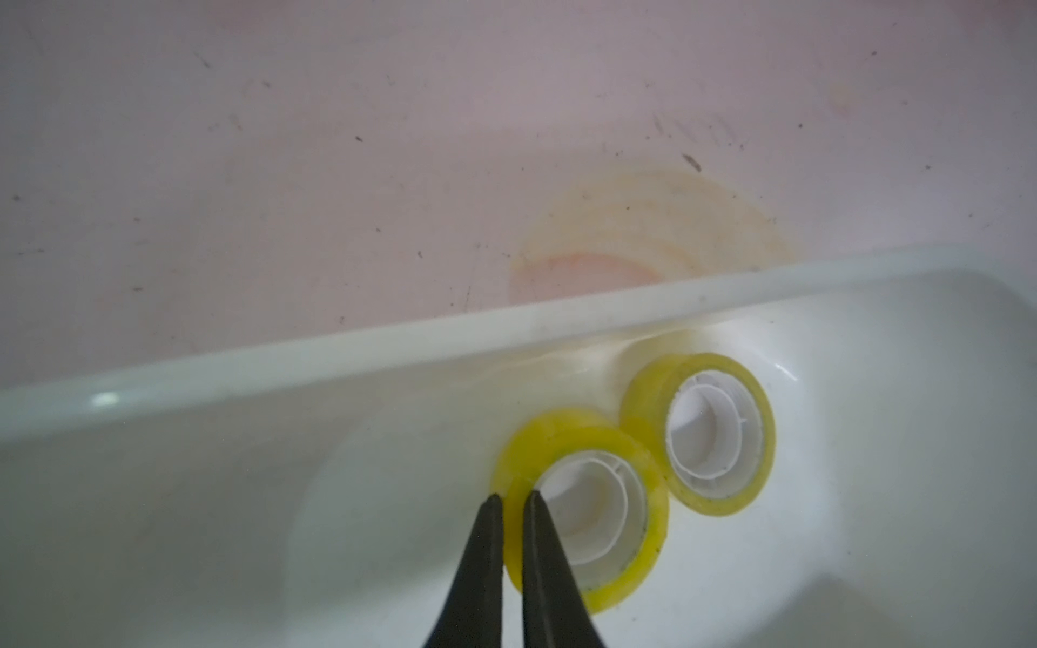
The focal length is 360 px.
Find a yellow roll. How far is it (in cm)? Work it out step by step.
Pixel: (570, 439)
Opposite edges: (491, 480), (665, 535)
Size in the image = sqrt((665 - 491)^2 + (535 - 480)^2) = 182 px
True size ≈ 5.1 cm
Distance = focal length * true size / size in the image = 360 * 5.1 / 182 = 10.1 cm
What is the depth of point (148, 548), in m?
0.090
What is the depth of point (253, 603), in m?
0.094
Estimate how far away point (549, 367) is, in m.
0.118
